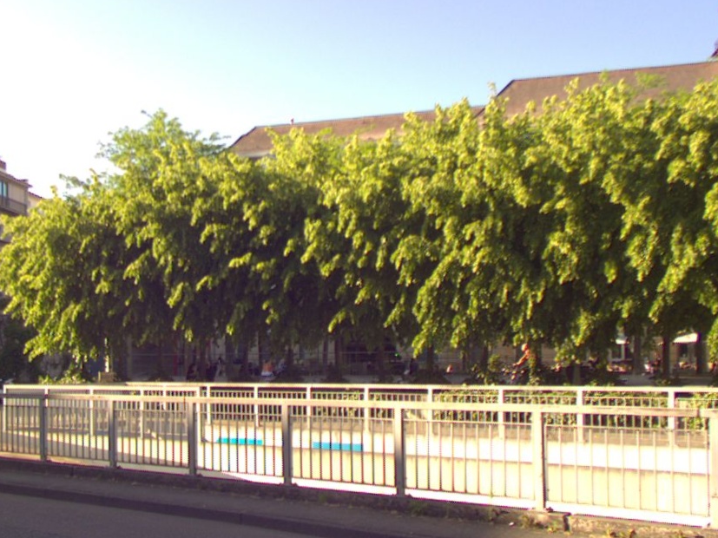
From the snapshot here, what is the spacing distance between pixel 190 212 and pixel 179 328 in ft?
11.0

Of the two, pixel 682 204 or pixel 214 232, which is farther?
pixel 214 232

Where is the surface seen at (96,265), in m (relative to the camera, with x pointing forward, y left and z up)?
(24.16, 7.48, 0.16)

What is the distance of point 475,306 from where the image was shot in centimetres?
1966

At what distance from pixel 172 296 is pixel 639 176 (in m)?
11.2

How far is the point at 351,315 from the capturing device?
22094 millimetres

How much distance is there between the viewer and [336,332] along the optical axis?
23528mm

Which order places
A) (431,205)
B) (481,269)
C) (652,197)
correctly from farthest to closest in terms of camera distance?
(431,205) > (481,269) > (652,197)

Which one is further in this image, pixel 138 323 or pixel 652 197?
pixel 138 323

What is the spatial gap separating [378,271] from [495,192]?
10.9ft

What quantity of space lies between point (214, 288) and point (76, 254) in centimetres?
445

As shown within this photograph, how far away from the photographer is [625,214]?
19.0m

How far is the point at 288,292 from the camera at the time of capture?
2399 centimetres

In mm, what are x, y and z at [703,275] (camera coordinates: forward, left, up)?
(18408, -6419, -194)

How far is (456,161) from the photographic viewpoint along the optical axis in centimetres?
2203

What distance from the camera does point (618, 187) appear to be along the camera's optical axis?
18.7 m

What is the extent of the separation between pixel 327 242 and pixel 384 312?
219cm

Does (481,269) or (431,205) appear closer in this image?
(481,269)

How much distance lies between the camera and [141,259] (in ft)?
76.8

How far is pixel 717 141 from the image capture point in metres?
18.4

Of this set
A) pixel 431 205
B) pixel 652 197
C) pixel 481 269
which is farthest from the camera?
pixel 431 205

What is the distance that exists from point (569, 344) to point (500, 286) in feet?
5.96

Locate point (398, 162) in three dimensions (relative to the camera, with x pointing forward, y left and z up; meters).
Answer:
(22.03, -0.85, 2.48)
